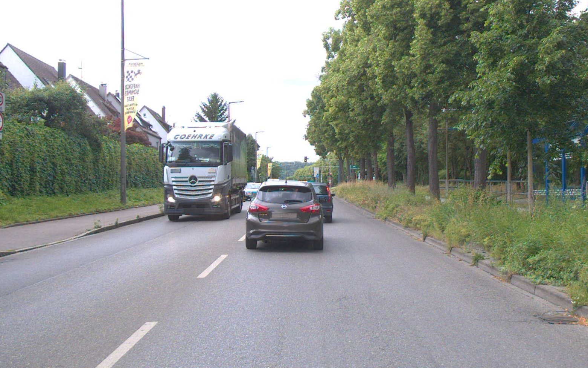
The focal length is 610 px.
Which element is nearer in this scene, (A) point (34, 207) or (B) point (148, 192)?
(A) point (34, 207)

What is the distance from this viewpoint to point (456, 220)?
14.6m

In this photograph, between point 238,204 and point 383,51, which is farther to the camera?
point 238,204

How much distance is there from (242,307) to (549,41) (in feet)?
30.8

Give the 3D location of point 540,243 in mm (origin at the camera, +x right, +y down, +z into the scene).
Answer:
(3906, 899, 9464)

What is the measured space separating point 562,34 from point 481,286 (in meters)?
7.22

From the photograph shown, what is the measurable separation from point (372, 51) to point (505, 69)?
15010 millimetres

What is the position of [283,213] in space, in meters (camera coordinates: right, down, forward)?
(-0.22, 0.60, 13.05)

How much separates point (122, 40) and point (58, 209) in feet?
37.2

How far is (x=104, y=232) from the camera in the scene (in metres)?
20.0

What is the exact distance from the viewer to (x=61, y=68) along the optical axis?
2529 inches

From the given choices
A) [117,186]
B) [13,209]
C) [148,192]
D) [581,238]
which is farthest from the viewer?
[148,192]

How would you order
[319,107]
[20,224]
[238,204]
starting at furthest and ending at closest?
[319,107]
[238,204]
[20,224]

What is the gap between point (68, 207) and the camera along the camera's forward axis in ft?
83.4

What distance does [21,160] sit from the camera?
24556 mm

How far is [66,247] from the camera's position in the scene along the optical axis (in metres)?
15.4

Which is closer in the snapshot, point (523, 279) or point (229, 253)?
point (523, 279)

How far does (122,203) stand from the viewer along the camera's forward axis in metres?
31.7

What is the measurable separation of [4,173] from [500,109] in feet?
60.1

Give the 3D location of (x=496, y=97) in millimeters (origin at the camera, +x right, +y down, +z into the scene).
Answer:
(4440, -1799, 13120)

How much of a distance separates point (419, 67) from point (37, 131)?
16.5 metres

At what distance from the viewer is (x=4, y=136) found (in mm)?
23054

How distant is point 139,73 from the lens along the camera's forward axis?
3211 cm
